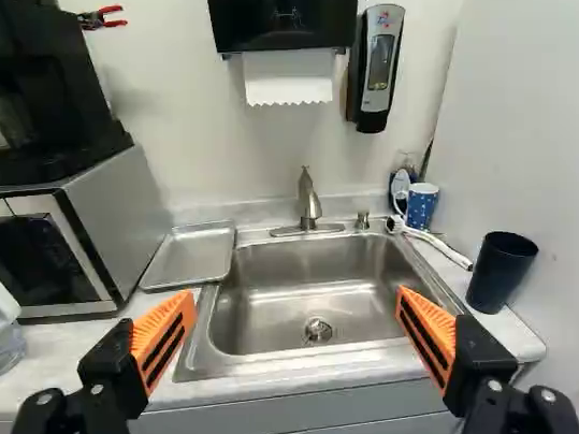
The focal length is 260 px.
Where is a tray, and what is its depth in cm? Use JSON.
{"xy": [193, 254], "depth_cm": 80.2}
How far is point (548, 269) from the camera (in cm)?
46.5
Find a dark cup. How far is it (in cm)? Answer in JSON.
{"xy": [506, 254], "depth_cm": 46.7}
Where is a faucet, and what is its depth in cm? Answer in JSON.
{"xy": [308, 200], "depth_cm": 79.0}
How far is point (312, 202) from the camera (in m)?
0.786
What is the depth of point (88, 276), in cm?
52.7
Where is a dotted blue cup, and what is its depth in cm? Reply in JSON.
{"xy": [423, 194], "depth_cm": 76.4}
